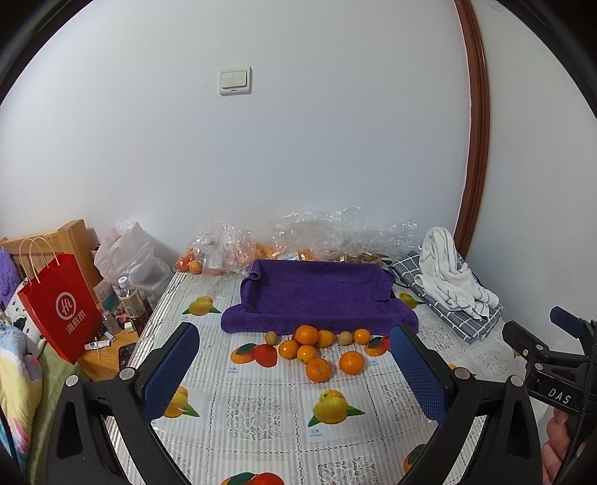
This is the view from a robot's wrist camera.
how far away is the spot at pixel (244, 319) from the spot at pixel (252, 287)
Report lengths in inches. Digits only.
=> 4.0
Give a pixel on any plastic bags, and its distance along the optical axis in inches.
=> (223, 247), 22.8 inches
